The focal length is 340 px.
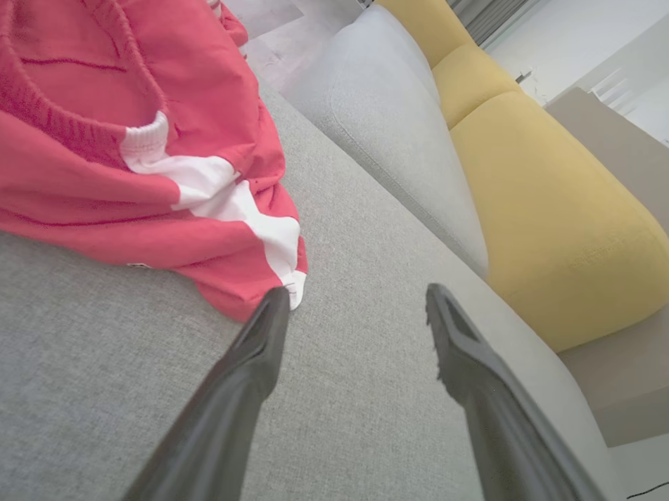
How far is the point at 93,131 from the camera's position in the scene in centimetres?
14.8

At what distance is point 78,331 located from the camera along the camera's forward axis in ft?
0.491

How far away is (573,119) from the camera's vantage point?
1530 millimetres

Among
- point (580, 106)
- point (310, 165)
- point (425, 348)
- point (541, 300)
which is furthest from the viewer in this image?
point (580, 106)

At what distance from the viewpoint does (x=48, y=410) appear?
0.131 meters

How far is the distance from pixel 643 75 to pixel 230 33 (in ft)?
7.202

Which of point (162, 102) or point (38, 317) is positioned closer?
point (38, 317)

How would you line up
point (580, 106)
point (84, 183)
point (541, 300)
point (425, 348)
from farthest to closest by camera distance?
point (580, 106) → point (541, 300) → point (425, 348) → point (84, 183)

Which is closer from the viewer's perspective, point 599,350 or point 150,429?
point 150,429

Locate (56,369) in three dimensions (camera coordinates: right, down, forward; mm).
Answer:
(-112, 48, 139)

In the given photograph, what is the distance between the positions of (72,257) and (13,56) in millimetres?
83

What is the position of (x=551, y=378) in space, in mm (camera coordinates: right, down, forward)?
(360, 212, 532)

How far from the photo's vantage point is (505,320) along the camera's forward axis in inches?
20.44

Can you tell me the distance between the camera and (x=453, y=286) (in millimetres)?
435

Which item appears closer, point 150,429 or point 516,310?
point 150,429

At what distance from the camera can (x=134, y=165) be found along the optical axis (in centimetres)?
16.9

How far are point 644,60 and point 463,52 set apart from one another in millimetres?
1086

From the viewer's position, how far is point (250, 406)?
0.245 ft

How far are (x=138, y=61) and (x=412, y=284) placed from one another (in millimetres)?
287

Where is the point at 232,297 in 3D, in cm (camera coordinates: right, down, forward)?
(-5.5, 2.6, 19.1)

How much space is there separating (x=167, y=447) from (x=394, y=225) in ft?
1.241

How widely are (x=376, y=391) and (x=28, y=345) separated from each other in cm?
19.7

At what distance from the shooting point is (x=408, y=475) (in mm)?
226
